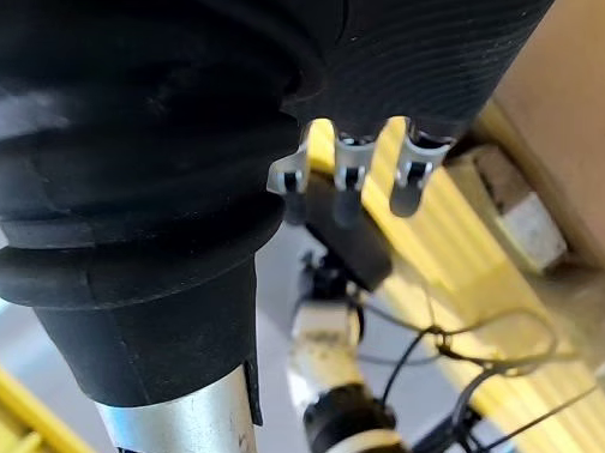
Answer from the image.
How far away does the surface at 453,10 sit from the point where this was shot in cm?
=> 7.8 cm
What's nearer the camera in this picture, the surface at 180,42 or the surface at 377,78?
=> the surface at 180,42
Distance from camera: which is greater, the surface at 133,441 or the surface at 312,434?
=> the surface at 312,434
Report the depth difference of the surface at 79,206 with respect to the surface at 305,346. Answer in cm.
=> -31.6 cm
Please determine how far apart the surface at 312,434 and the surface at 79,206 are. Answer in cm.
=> 32.2 cm
